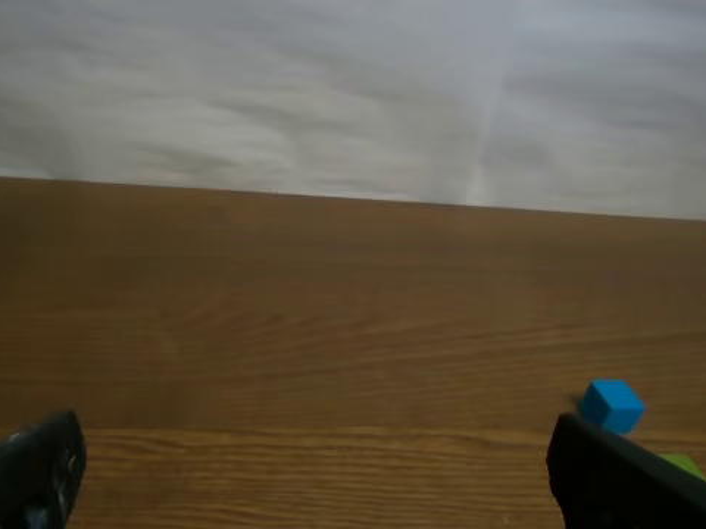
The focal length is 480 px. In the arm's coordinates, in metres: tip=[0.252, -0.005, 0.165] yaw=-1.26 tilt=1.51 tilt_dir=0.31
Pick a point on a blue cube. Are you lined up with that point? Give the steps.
Blue cube: pixel (612, 404)
Where the gripper would land if lowered straight down: below the image
Error right in the image ≈ 0.206 m
Error up in the image ≈ 0.179 m
Image right, in the arm's axes = (cos(yaw), sin(yaw)) = (cos(-1.26), sin(-1.26)) = (0.306, -0.952)
Image up, in the arm's axes = (-sin(yaw), cos(yaw)) = (0.952, 0.306)
Move = error right · image right + error up · image up = 0.206 · (0.306, -0.952) + 0.179 · (0.952, 0.306) = (0.233, -0.141) m
Target = tip + move = (0.252, -0.005) + (0.233, -0.141) = (0.485, -0.146) m
Length of the move = √(0.233² + (-0.141)²) = 0.272 m
Lined up (within 0.02 m)? 0.272 ≥ 0.02, so no
